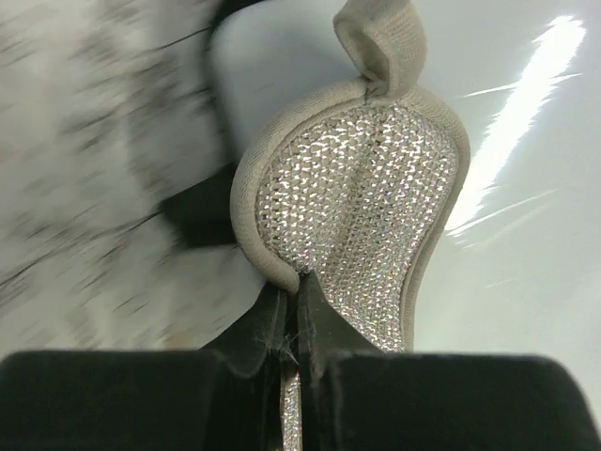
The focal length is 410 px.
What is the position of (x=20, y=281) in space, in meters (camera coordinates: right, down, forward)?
(-0.079, 0.016, 0.113)

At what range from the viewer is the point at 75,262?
0.124 m

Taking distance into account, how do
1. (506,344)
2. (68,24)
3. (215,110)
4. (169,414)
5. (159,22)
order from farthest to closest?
(506,344)
(215,110)
(159,22)
(68,24)
(169,414)

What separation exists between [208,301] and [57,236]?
6.8 centimetres

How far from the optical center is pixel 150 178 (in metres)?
0.139

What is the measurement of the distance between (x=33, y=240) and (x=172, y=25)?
0.081m

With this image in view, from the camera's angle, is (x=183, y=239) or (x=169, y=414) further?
(x=183, y=239)

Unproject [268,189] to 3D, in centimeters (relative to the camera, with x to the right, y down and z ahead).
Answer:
(-1.0, -1.1, 12.2)

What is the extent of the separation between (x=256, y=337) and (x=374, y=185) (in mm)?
72

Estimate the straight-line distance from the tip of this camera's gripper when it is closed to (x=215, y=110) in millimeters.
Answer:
71

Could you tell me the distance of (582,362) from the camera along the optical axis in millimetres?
214

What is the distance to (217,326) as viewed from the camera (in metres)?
0.177

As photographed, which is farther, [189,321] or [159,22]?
[189,321]

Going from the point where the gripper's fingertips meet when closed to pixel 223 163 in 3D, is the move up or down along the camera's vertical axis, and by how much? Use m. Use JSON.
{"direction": "up", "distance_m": 0.045}

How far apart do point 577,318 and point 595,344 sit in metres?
0.025

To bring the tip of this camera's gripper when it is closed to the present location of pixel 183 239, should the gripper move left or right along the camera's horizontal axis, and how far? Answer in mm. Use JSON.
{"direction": "left", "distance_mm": 40}

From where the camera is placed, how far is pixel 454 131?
13.9 centimetres

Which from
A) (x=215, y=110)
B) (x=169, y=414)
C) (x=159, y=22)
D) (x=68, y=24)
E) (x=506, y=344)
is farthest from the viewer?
(x=506, y=344)

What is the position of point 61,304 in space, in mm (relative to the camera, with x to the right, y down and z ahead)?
(-74, 24, 123)

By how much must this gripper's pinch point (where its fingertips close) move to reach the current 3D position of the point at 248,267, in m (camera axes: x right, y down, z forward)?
(-0.021, -0.001, 0.036)

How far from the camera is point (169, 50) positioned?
0.445 feet

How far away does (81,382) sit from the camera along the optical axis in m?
0.032

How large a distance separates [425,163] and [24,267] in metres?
0.128

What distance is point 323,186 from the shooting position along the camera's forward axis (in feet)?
0.426

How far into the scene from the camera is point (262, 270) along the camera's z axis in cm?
12.6

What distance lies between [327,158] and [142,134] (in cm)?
6.2

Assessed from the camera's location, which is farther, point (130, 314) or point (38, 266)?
point (130, 314)
